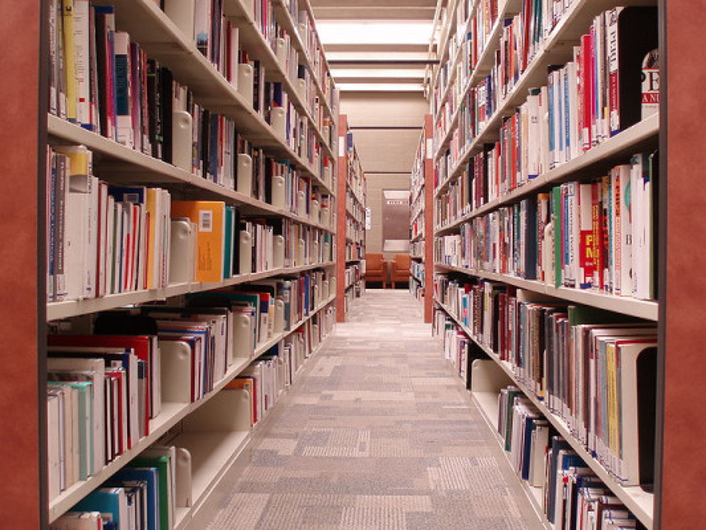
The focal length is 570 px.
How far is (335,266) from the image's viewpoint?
251 inches

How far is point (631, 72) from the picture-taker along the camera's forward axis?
1143mm

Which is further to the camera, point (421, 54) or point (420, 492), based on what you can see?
point (421, 54)

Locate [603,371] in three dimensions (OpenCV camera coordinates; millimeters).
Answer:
(537, 229, 1200)

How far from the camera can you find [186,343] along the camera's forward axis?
174 cm

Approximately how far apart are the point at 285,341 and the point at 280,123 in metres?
1.27

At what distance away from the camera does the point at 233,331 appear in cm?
243

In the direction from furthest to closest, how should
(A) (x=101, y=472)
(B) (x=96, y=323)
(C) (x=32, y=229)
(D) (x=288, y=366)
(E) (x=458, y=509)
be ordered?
(D) (x=288, y=366) → (E) (x=458, y=509) → (B) (x=96, y=323) → (A) (x=101, y=472) → (C) (x=32, y=229)

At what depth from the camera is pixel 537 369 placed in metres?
1.81

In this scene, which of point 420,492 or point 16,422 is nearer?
point 16,422

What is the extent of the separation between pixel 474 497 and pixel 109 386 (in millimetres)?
1389

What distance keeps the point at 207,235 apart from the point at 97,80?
759 millimetres

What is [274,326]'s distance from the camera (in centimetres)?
300

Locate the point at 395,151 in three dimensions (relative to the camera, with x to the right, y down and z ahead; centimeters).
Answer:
(97, -257, 1283)

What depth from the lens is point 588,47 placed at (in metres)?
1.30

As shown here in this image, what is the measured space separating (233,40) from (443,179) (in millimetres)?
2912

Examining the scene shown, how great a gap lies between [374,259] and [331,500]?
36.0ft

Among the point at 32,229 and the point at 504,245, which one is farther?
the point at 504,245

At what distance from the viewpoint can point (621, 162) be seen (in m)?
1.42

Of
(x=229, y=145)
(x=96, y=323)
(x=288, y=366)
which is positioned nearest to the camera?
(x=96, y=323)

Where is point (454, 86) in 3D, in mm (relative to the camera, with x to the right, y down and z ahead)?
(739, -1289, 4078)

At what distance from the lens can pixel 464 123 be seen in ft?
11.6

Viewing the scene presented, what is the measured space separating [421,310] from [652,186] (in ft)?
23.4
